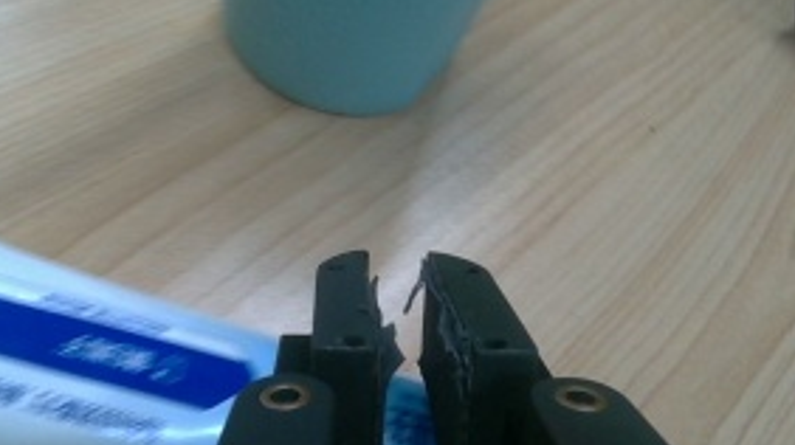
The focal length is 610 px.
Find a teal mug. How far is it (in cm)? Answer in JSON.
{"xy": [353, 43], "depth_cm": 14.7}
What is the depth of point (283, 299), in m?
0.15
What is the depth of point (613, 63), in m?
0.20
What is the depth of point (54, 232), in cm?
14.3
